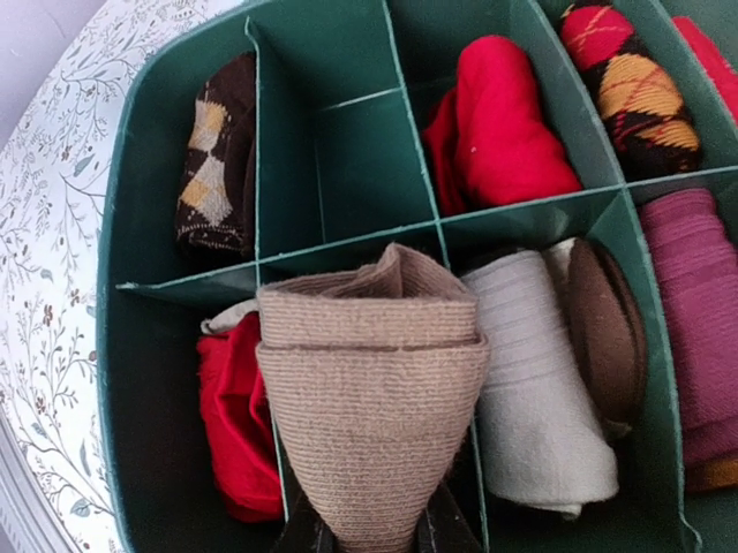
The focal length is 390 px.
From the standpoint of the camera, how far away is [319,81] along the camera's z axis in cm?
18.8

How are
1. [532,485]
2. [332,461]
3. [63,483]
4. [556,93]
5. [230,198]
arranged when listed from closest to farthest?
1. [332,461]
2. [532,485]
3. [556,93]
4. [230,198]
5. [63,483]

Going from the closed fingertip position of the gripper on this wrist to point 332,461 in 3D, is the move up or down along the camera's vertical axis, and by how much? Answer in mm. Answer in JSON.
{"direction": "up", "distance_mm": 17}

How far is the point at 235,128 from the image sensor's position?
16.0cm

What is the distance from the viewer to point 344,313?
0.250ft

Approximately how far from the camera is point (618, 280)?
0.106m

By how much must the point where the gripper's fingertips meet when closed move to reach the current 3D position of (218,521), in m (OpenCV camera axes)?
(-0.065, 0.051, 0.040)

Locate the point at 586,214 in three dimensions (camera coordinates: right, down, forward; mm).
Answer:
(71, -19, 115)

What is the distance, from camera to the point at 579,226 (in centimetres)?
12.3

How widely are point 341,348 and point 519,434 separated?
0.224 feet

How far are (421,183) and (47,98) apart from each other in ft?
1.662

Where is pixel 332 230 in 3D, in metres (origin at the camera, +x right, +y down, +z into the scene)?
(-0.019, -0.021, 0.191)

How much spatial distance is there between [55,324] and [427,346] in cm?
31.5

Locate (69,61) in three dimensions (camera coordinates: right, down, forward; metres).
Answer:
(-0.399, -0.282, 0.361)

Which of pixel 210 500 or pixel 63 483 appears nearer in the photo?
pixel 210 500

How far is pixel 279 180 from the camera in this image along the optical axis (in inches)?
5.92

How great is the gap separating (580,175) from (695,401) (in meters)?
0.088

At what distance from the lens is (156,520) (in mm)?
110

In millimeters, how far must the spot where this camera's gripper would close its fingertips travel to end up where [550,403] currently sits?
55

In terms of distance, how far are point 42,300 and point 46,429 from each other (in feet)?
0.361

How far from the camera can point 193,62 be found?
158 mm

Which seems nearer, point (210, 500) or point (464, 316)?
point (464, 316)

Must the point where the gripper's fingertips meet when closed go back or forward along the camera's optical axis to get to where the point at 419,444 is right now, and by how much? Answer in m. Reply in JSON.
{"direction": "back", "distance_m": 0.023}

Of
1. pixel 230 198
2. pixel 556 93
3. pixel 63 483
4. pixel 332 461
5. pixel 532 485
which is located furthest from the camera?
pixel 63 483

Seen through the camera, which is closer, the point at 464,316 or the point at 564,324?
the point at 464,316

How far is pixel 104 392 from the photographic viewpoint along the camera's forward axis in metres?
0.111
